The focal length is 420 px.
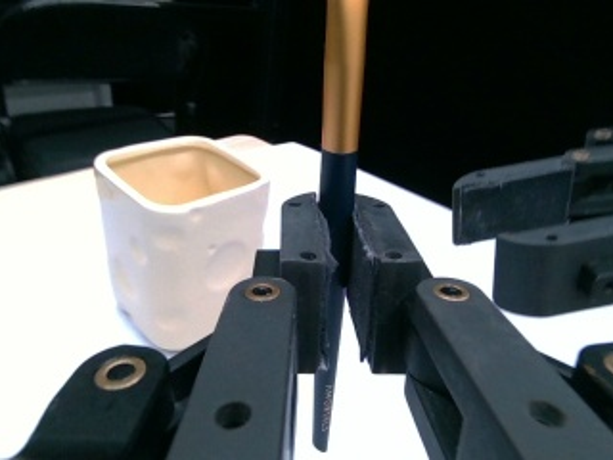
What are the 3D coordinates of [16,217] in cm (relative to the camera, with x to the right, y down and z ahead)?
(-25.7, -1.1, 36.6)

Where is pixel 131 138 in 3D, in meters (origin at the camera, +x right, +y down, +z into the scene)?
(-0.454, -0.236, 1.073)

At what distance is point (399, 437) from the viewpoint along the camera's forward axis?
0.237 metres

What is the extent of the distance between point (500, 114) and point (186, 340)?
97.1cm

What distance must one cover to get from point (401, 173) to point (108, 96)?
1.163 metres

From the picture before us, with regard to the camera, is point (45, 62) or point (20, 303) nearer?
point (20, 303)

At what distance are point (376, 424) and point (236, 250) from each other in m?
0.131

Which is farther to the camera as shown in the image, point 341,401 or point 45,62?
point 45,62

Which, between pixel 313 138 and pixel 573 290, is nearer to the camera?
pixel 573 290

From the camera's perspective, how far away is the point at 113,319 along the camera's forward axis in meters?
0.282

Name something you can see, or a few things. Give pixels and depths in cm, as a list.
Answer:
- stick (341,79): 7.2 cm

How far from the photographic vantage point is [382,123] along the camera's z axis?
3.968ft

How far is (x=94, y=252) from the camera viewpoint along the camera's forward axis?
340mm

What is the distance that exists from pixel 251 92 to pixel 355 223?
148.1 centimetres

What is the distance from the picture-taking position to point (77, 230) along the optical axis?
361mm

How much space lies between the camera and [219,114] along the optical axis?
1.488 metres

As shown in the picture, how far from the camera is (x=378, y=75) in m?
1.174

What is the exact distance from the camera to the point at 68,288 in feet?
0.986
